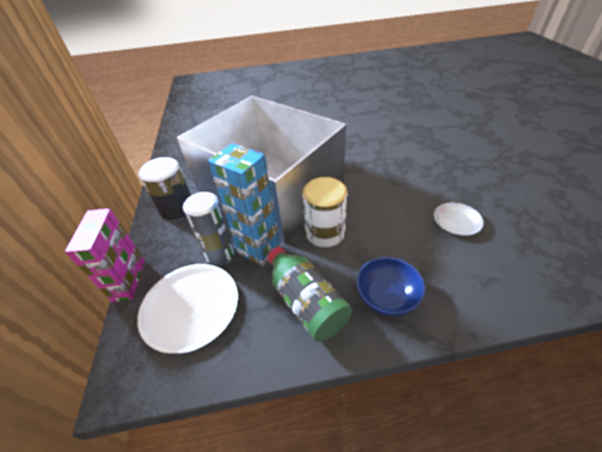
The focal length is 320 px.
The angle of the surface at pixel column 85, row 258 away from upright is 0°.
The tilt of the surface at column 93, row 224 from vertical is 89°.
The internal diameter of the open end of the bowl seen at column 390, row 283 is 10 centimeters.
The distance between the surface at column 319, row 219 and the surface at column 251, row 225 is 12 centimeters.
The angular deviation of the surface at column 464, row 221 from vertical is 89°.
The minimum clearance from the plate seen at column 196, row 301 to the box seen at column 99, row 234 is 3 centimeters.
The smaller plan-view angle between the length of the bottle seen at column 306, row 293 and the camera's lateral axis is 55°.
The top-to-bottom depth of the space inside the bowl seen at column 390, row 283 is 3 centimeters.
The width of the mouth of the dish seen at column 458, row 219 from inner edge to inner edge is 8 centimeters.
